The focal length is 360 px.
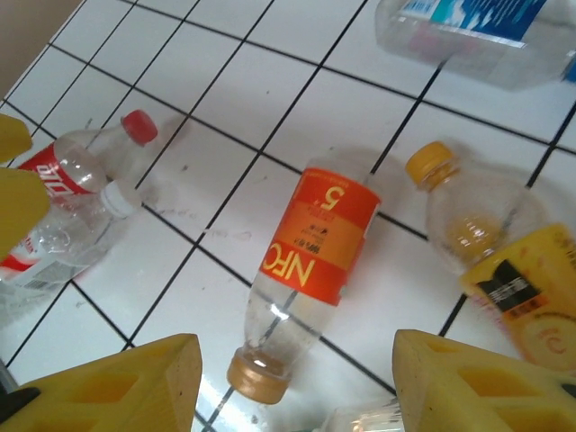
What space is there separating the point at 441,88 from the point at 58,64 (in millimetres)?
483

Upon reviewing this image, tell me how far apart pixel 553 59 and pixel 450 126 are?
0.236ft

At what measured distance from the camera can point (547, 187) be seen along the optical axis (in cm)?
23.7

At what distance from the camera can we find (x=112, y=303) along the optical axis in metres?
0.319

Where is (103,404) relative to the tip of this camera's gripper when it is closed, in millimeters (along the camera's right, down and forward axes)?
(-33, -3, -33)

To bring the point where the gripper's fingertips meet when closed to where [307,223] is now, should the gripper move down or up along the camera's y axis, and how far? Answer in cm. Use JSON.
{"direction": "up", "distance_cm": 3.2}

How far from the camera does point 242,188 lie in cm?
31.5

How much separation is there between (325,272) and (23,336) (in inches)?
12.44

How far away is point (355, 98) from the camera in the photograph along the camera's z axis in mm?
308

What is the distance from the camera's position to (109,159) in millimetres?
350

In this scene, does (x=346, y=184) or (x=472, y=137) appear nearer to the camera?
(x=346, y=184)

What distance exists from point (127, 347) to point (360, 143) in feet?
0.855

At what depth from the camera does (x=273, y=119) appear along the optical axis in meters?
0.328

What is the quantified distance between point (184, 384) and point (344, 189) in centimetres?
15.8

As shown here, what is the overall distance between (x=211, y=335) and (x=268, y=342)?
76 millimetres

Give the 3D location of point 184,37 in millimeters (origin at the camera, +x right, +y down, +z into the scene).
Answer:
(-118, -210, 407)

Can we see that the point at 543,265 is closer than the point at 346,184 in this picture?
Yes

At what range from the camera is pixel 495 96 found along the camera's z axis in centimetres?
26.9

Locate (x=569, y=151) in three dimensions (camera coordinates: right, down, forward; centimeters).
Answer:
(19.2, -4.6, 24.0)

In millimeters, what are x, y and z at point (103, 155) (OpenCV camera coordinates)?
(-181, -63, 346)

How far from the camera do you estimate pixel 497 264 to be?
0.590 ft

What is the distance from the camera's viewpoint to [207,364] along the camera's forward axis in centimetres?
27.2

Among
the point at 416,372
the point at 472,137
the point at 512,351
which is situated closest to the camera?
the point at 416,372

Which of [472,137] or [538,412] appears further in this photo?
[472,137]

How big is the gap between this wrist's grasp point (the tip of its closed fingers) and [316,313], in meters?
0.128

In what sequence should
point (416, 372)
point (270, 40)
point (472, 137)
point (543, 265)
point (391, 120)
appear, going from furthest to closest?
point (270, 40) > point (391, 120) > point (472, 137) > point (543, 265) > point (416, 372)

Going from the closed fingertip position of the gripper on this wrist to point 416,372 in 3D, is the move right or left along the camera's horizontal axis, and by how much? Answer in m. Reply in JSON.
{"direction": "right", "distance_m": 0.026}
